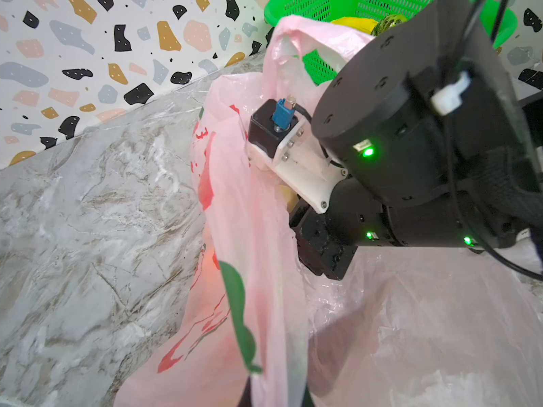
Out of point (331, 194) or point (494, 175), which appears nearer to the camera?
point (494, 175)

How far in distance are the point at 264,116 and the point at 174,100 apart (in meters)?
0.39

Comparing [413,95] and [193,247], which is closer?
[413,95]

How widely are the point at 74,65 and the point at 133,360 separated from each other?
0.47 meters

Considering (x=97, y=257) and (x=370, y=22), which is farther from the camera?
(x=370, y=22)

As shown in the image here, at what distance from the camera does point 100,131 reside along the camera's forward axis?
18.25 inches

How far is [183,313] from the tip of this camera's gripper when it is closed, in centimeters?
23.0

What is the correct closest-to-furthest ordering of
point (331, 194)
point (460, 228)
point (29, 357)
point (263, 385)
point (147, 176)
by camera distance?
point (263, 385) < point (460, 228) < point (331, 194) < point (29, 357) < point (147, 176)

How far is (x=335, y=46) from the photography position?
0.15m

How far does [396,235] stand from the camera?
145 mm

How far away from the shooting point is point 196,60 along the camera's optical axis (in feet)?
1.73

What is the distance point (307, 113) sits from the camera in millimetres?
181

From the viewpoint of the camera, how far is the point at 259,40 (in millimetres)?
573

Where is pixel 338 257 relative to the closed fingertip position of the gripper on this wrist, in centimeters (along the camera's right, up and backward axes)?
(5.7, 0.8, -10.8)

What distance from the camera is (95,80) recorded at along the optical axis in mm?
455

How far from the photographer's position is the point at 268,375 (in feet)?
0.22

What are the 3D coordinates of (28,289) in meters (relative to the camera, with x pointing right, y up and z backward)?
(-0.332, -0.110, -0.320)

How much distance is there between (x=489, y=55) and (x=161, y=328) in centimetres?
34.5

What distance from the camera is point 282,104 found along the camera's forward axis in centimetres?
17.2

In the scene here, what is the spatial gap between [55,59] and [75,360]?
44.6 cm

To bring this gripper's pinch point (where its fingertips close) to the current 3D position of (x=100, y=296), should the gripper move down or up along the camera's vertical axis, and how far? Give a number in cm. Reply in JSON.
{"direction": "down", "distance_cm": 6.1}

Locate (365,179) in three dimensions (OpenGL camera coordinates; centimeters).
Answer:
(4.5, 1.0, -10.7)

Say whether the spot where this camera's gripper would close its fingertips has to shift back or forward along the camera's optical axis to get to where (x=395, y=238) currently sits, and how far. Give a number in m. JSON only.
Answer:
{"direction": "forward", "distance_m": 0.055}

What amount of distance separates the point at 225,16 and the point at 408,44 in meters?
0.54

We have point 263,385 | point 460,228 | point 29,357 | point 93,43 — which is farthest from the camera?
point 93,43

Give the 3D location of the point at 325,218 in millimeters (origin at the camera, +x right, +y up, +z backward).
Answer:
(47, -13, -196)

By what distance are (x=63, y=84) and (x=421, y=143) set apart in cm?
58.4
